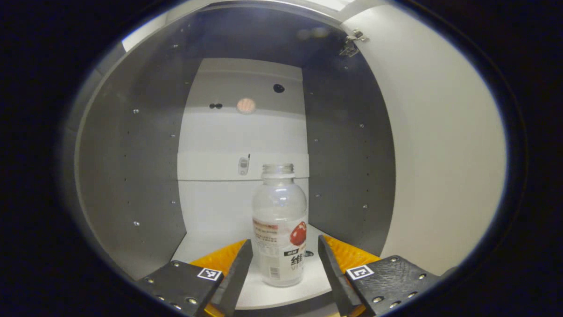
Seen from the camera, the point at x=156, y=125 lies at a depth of 195 millimeters.
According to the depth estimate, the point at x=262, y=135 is 417 millimeters from the camera.
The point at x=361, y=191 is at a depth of 250 millimeters.
